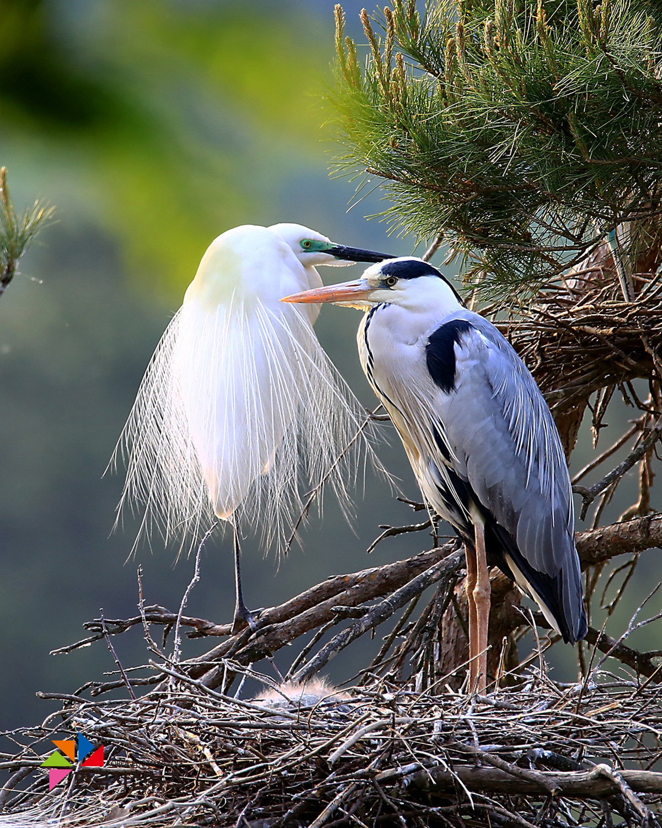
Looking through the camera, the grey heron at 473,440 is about 1.78 metres away.
